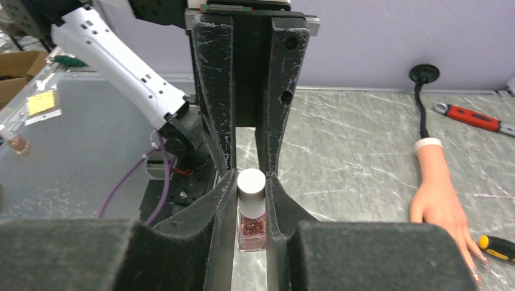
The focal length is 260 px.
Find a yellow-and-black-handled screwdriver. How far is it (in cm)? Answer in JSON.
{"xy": [496, 245], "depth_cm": 40.0}
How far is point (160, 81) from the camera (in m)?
0.42
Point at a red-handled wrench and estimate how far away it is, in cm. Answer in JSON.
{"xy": [470, 117], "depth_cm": 58.4}
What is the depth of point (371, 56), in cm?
65.7
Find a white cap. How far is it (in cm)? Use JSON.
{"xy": [251, 177], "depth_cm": 13.0}
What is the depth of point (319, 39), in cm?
63.2
